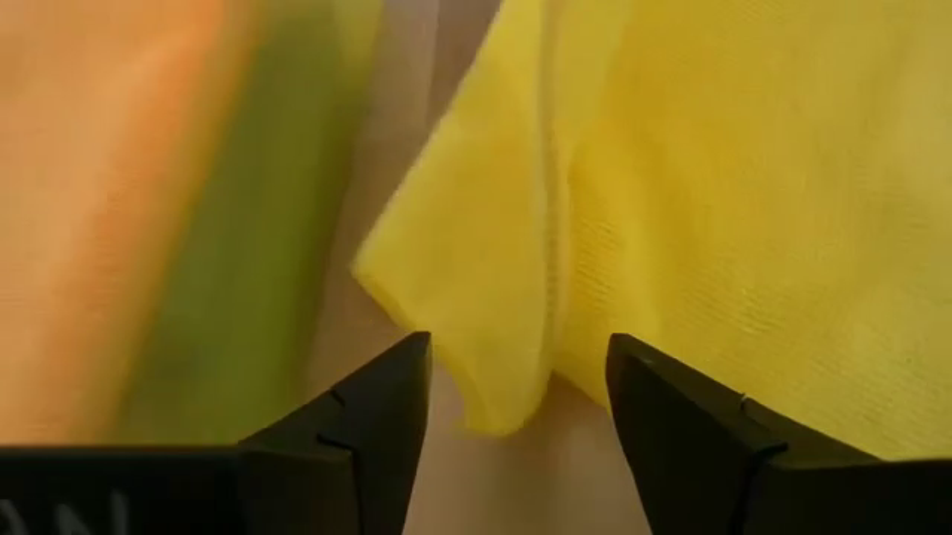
To point the jaws dead-on at the yellow microfiber towel located at <676, 187>, how much should they move horizontally and vertically in the gripper frame? Round it.

2 inches to the right; 1 inch up.

